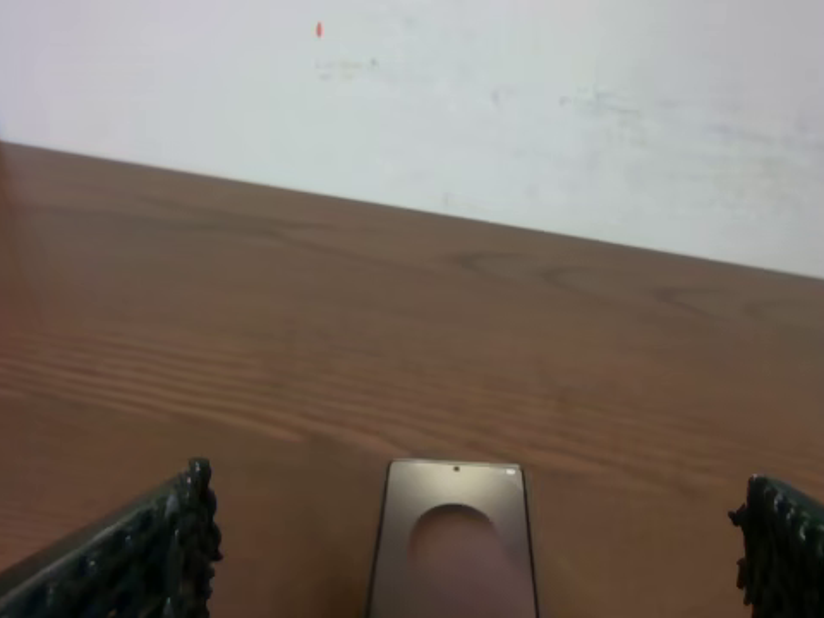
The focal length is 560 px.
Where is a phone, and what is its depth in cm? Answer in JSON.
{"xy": [452, 569], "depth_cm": 27.1}
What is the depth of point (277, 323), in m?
0.408
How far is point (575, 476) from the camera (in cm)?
33.2
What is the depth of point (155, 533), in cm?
7.6
